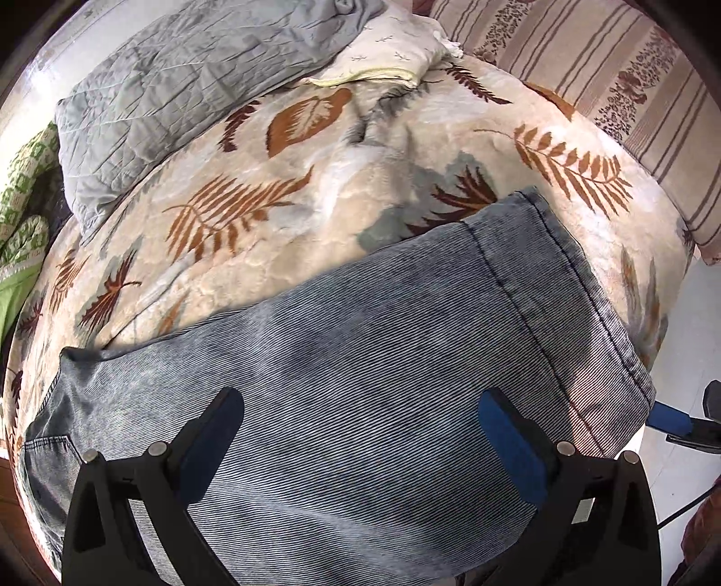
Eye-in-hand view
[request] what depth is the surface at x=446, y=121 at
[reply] That's 23.1 centimeters.
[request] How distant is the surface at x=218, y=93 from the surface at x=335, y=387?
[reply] Close to 43.1 centimeters.
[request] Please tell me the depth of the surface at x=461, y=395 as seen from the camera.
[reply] Roughly 11.3 centimeters from the viewpoint.
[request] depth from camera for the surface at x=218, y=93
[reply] Its depth is about 27.2 centimeters.
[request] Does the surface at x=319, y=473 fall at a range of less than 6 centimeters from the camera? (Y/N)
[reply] N
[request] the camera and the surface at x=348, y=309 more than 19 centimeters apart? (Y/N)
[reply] N
